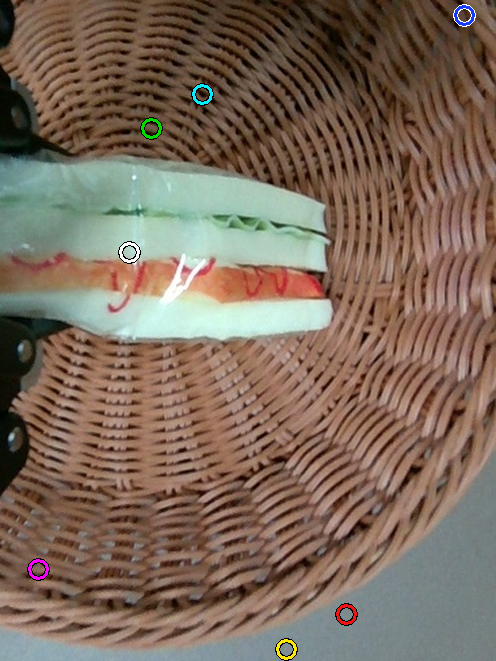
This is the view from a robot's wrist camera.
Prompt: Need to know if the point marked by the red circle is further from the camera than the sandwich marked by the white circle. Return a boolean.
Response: true

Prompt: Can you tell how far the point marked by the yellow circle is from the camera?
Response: 22.8 centimetres

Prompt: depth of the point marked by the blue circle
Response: 16.1 centimetres

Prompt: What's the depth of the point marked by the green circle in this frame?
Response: 21.3 centimetres

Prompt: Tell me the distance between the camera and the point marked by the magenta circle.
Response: 19.2 centimetres

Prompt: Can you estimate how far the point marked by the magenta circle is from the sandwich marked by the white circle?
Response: 13.1 centimetres

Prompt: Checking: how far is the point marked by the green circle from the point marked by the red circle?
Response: 22.0 centimetres

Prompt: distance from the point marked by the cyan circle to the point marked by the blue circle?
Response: 9.9 centimetres

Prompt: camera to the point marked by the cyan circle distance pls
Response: 21.0 centimetres

